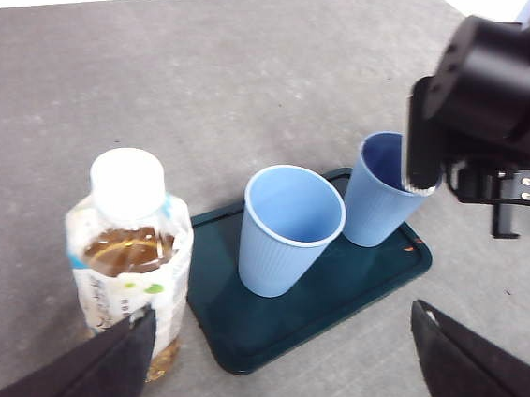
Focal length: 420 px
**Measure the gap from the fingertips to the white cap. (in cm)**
11.1 cm

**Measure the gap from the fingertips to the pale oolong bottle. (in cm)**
11.5 cm

